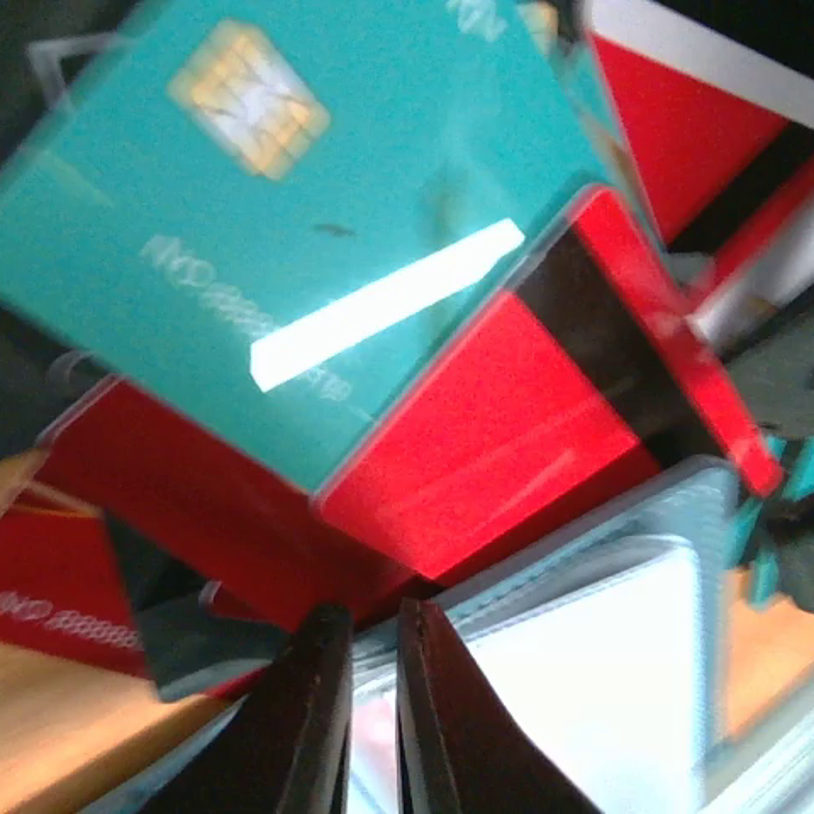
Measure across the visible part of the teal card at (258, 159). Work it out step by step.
Physical span ≈ 4.5 cm
Opposite edges: (122, 34), (448, 334)
Apparent span = sqrt((448 - 122)^2 + (334 - 34)^2) = 443 px
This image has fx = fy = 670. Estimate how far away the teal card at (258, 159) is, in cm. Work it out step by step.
Depth = focal length * physical span / apparent span = 670 * 4.5 / 443 = 6.8 cm
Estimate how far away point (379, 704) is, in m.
0.10
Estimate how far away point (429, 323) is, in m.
0.08
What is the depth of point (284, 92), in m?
0.06
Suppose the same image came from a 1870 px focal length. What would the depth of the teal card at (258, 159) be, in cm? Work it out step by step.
Depth = focal length * physical span / apparent span = 1870 * 4.5 / 443 = 19.0 cm
